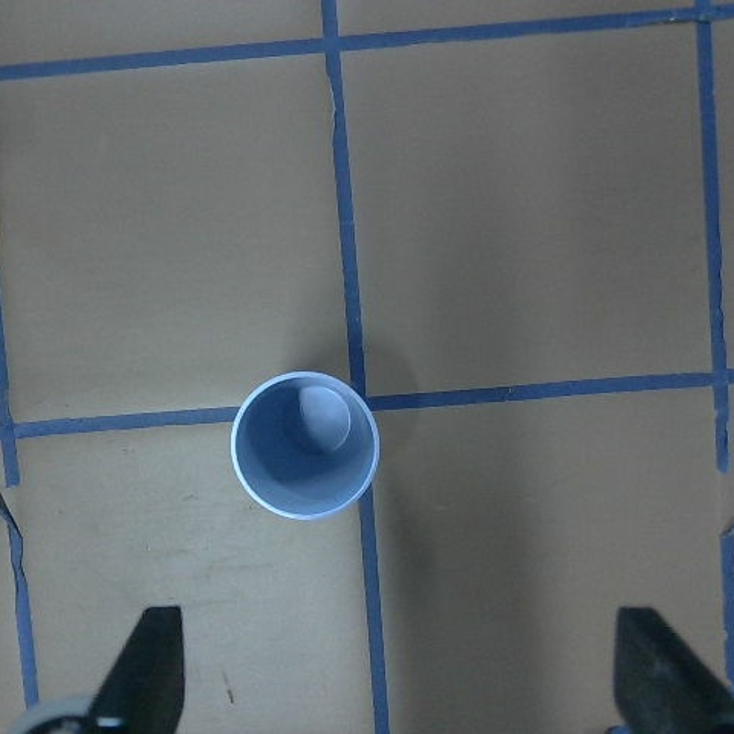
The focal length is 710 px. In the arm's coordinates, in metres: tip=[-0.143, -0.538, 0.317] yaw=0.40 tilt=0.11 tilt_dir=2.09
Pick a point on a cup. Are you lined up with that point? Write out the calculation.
Cup: pixel (306, 435)
Spot straight below the gripper: (371, 475)
Error right in the image ≈ -0.042 m
Error up in the image ≈ 0.013 m
Image right, in the arm's axes = (cos(yaw), sin(yaw)) = (cos(0.40), sin(0.40)) = (0.921, 0.389)
Image up, in the arm's axes = (-sin(yaw), cos(yaw)) = (-0.389, 0.921)
Move = error right * image right + error up * image up = -0.042 * (0.921, 0.389) + 0.013 * (-0.389, 0.921) = (-0.044, -0.004) m
Goal = tip + move = (-0.143, -0.538) + (-0.044, -0.004) = (-0.187, -0.542) m
Length of the move = sqrt((-0.044)^2 + (-0.004)^2) = 0.044 m
Lined up (within 0.02 m)? 0.044 >= 0.02, so no
